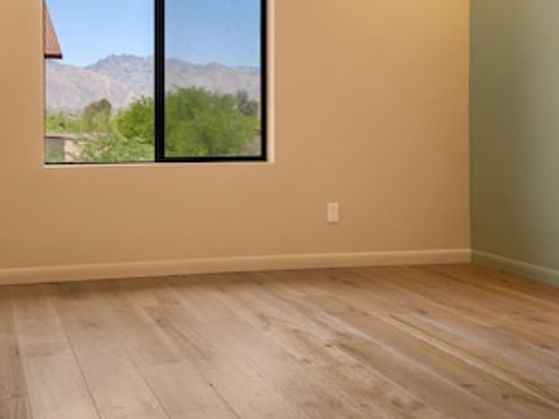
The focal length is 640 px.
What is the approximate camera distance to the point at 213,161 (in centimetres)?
370

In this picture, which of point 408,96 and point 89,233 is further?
point 408,96

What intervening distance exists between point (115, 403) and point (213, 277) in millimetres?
1722

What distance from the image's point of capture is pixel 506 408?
2.04 metres

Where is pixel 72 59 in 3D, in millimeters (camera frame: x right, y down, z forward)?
(-1179, -854, 3467)

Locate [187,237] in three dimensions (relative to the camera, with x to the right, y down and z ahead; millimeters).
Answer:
(-528, 155, 3623)

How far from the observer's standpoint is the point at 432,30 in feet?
13.5

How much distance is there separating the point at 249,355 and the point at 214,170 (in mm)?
1496

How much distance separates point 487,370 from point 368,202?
178cm

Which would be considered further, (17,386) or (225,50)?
(225,50)

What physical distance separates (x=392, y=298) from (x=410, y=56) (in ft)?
5.17

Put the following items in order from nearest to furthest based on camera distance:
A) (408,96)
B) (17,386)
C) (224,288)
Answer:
(17,386), (224,288), (408,96)

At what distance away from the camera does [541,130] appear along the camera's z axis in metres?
3.76

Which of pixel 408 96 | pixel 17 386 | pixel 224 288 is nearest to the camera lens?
pixel 17 386

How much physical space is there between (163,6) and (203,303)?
1725 millimetres

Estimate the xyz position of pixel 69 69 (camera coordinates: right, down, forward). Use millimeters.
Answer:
(-1196, -798, 3458)

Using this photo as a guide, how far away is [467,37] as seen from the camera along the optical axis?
421 centimetres

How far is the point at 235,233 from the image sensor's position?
3739mm

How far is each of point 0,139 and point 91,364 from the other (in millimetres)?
1512

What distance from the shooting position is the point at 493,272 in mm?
4080

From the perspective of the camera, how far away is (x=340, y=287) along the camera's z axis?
350 centimetres

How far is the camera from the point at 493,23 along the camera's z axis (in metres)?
4.01

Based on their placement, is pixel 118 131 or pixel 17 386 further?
pixel 118 131
